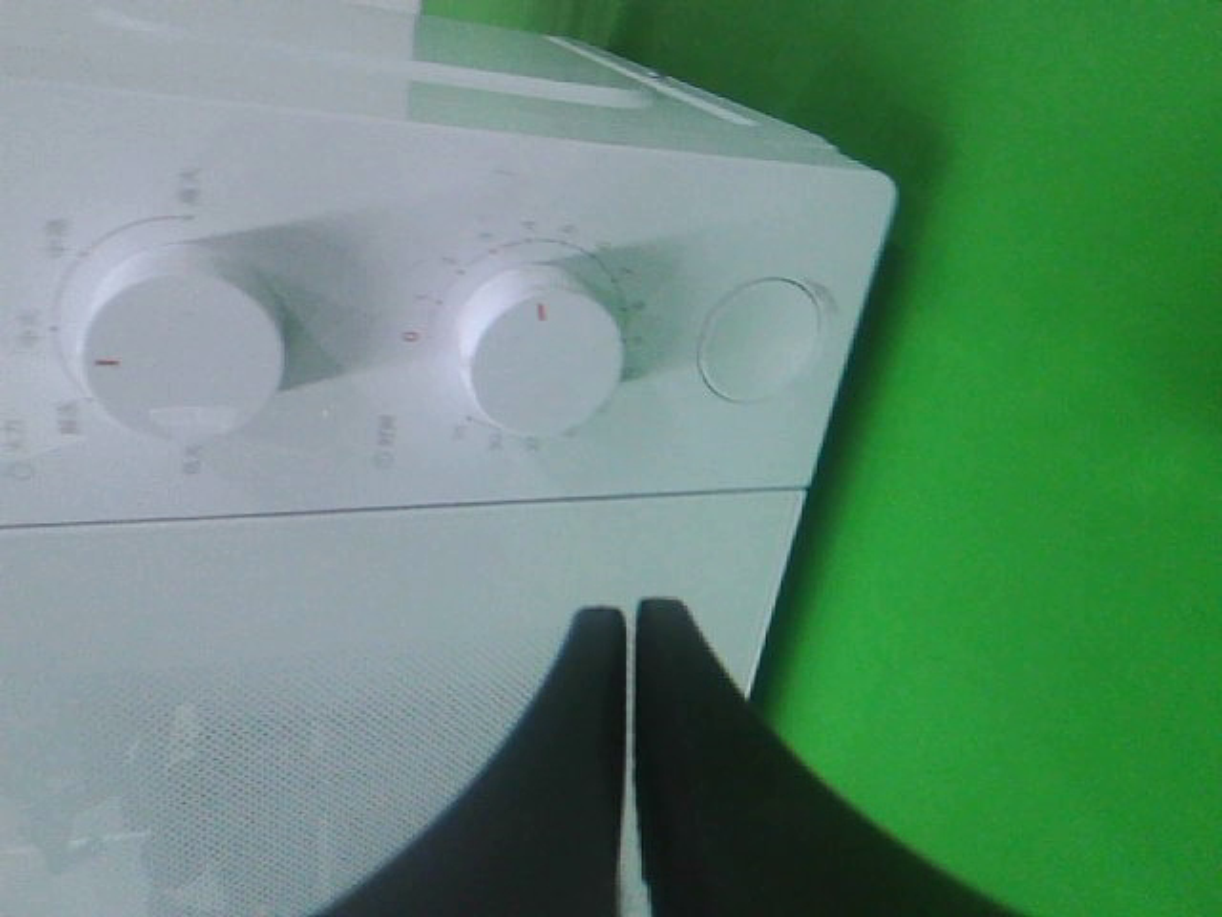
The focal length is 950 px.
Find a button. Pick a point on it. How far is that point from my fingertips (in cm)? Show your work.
Where the fingertips would meet: at (613, 672), depth ≈ 12.0 cm
Button: at (764, 341), depth ≈ 24.2 cm
Ahead = object depth − fingertip depth = 24.2 − 12.0 = 12.2 cm
Right of the fingertips ≈ 3.9 cm
Down from the fingertips ≈ -5.2 cm
Total distance = √(ahead² + right² + down²) = √(12.2² + 3.9² + (-5.2)²) = 13.8 cm
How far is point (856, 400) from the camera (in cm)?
27.5
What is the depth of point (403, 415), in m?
0.223
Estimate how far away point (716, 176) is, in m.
0.219
